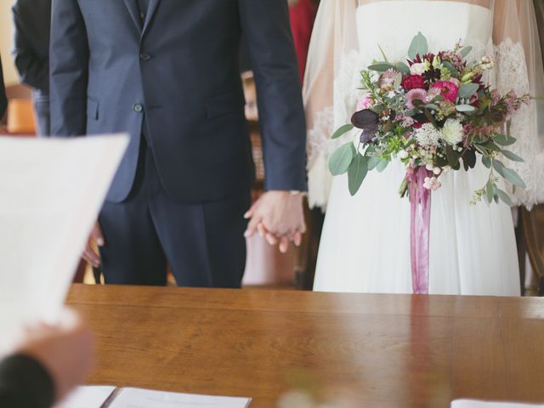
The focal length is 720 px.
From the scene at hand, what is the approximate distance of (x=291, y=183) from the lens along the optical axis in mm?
1814

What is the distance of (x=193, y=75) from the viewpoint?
73.5 inches

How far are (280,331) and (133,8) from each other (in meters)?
0.97

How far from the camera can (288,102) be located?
1828 mm

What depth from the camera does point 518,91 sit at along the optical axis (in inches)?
88.4

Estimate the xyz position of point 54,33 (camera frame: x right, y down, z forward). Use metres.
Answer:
(-0.58, -0.46, 1.93)

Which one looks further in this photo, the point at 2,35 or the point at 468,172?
the point at 2,35

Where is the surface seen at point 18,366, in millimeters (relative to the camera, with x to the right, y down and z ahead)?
(-175, 112, 499)

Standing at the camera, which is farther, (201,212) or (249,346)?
(201,212)

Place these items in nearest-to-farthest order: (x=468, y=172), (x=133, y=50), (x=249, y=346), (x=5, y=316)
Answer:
(x=5, y=316) < (x=249, y=346) < (x=133, y=50) < (x=468, y=172)

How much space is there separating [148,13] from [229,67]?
251 millimetres

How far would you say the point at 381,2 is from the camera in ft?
7.47

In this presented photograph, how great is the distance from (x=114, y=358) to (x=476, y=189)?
1.51 metres

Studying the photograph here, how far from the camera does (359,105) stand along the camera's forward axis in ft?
6.67

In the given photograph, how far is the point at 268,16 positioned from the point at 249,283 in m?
2.64

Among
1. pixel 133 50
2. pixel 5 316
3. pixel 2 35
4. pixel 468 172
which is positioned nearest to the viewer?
pixel 5 316

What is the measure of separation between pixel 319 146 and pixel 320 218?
117cm

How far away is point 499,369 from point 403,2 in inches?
58.4

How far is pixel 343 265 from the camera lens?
244cm

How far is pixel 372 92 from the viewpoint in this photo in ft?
6.26

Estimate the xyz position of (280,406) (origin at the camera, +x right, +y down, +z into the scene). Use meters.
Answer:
(0.01, 0.27, 0.98)

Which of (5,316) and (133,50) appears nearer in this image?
(5,316)

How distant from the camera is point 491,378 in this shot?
1052 mm
